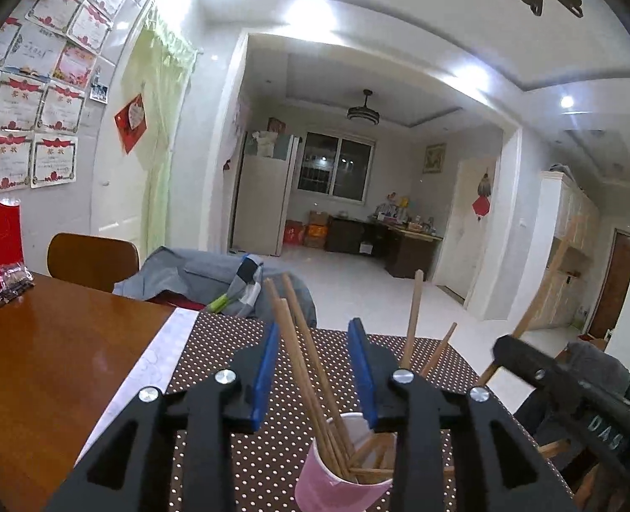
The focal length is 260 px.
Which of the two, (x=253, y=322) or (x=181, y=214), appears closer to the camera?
(x=253, y=322)

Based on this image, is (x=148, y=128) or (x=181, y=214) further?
(x=181, y=214)

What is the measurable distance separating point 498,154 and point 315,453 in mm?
3542

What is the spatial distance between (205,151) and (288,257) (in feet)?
6.66

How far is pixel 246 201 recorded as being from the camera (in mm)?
3320

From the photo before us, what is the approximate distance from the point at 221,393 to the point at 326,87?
3991mm

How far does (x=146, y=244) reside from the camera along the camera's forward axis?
5.827 ft

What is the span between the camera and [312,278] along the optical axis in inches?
115.82

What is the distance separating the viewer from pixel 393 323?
7.050 feet

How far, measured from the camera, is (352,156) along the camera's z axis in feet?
14.35

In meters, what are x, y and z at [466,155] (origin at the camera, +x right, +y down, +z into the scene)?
(2.186, -1.451, 3.077)

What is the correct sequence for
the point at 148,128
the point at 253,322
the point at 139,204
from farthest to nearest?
the point at 139,204 > the point at 148,128 > the point at 253,322

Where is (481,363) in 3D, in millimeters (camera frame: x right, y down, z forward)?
(1312, 832, 1602)

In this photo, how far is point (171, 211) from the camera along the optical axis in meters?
1.87

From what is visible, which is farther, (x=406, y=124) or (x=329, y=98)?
(x=406, y=124)

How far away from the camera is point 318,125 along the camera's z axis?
13.628 feet

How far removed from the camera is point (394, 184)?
14.816 feet

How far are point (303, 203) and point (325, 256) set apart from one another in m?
1.12

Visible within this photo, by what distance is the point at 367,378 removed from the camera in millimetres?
78

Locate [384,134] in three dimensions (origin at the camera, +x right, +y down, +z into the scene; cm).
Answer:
(129.0, -224.0, 428.6)

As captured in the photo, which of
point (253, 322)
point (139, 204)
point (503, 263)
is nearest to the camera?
point (253, 322)

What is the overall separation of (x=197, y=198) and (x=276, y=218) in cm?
159.3

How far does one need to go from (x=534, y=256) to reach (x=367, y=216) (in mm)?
2969
